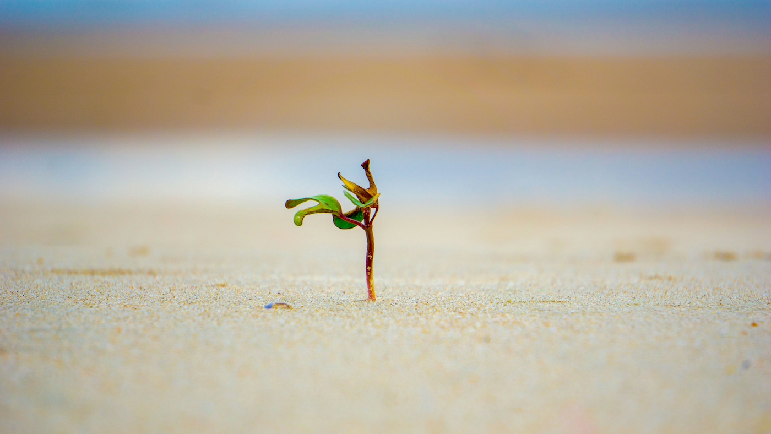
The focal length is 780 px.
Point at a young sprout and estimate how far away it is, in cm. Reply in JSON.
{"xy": [351, 217], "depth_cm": 36.3}
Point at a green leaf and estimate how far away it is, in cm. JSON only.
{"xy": [318, 209], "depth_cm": 34.9}
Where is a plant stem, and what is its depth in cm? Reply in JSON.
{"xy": [370, 261], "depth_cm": 37.3}
